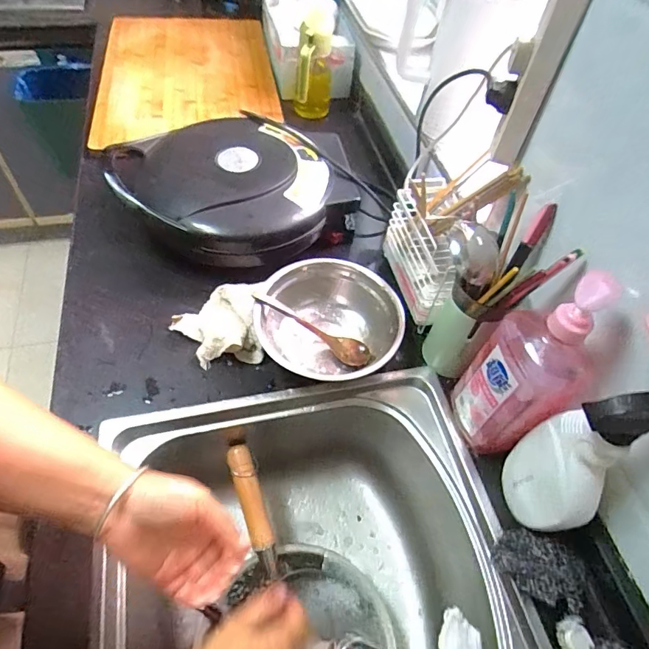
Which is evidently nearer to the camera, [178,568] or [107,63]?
[178,568]

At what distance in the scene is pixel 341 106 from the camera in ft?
3.287

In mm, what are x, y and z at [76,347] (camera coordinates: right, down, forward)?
(-331, 31, 611)

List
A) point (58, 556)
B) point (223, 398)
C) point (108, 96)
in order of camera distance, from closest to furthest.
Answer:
1. point (58, 556)
2. point (223, 398)
3. point (108, 96)

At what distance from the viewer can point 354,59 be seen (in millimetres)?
951

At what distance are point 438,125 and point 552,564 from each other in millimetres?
592

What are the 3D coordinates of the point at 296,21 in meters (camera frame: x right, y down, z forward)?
(-0.064, -0.684, 1.032)

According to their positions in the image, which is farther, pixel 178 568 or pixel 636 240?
pixel 636 240

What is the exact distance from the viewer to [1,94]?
1251 millimetres

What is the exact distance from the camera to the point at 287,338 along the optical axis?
0.643 m

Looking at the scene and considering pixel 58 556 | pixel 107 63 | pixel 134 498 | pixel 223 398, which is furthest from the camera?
pixel 107 63

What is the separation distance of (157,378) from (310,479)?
0.896ft

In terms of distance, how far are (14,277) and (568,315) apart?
6.197ft

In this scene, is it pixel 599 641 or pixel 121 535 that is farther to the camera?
pixel 599 641

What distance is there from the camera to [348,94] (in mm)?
994

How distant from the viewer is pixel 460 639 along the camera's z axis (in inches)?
12.53

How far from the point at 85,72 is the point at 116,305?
920 mm

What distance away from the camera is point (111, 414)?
22.03 inches

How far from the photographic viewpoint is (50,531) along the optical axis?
47.3 cm

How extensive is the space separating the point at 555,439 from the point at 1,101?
156.4 cm

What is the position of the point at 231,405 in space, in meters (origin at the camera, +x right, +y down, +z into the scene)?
(-0.116, 0.100, 0.569)

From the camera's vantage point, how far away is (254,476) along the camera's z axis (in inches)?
23.02

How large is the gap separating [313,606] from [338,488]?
177 millimetres
